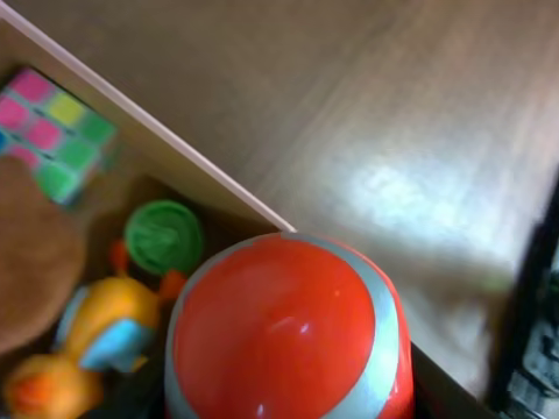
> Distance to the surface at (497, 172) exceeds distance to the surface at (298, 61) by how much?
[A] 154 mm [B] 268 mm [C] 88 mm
C
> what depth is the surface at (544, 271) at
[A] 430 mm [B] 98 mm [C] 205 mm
A
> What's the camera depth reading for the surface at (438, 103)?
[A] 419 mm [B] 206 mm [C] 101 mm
A
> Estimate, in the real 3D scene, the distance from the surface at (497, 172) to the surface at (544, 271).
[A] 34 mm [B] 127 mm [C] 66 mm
B
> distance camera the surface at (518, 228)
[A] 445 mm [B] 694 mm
A
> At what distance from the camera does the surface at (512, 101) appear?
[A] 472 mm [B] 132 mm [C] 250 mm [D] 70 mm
A
